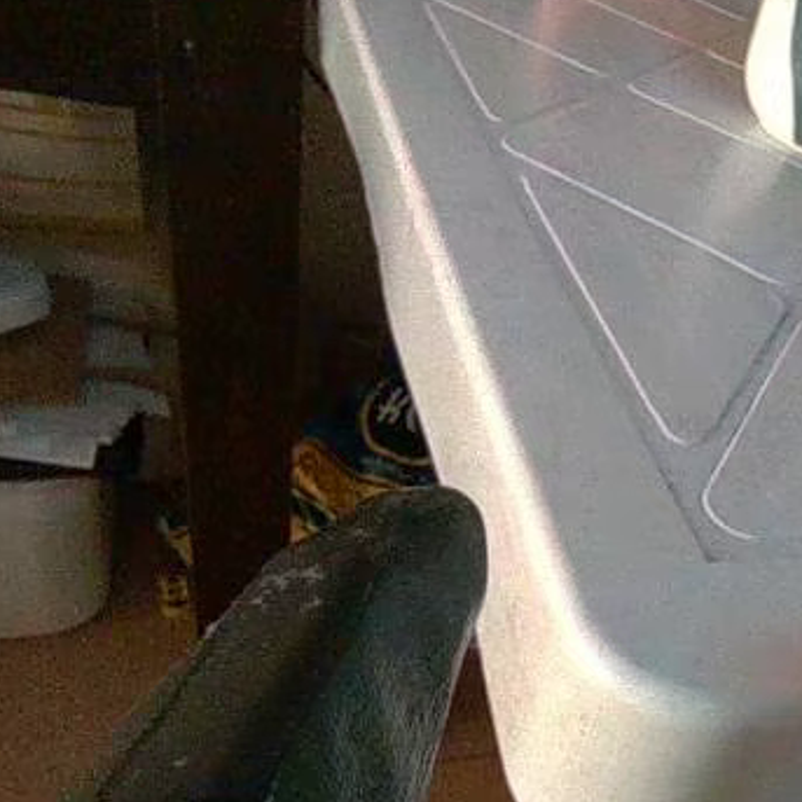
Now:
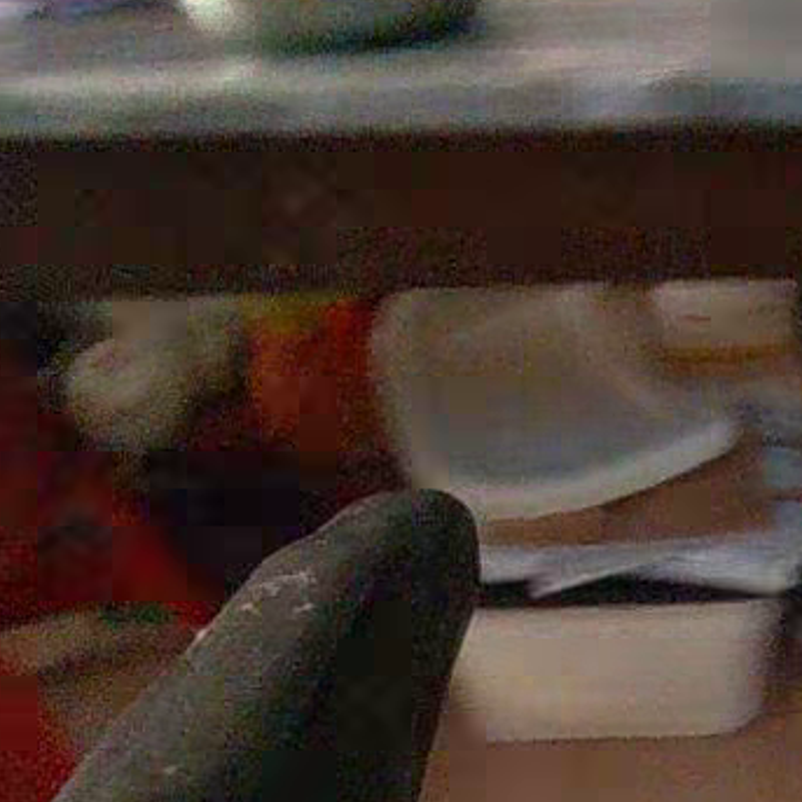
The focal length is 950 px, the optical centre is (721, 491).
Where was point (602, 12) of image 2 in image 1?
out of view
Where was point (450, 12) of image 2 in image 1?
out of view
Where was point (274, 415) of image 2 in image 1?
out of view
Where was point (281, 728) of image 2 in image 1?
on the gripper
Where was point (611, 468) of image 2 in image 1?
out of view
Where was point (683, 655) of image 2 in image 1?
out of view
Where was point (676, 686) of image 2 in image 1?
out of view
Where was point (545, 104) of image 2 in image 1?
out of view
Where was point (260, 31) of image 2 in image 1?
out of view
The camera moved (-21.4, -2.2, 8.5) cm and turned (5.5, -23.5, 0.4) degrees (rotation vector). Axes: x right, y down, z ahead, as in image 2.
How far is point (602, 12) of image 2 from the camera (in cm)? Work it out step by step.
In image 1: out of view, so can't triangulate
Depth by eye ≈ 41.0 cm
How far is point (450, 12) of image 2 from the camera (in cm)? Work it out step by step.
In image 1: out of view, so can't triangulate
Depth by eye ≈ 38.7 cm
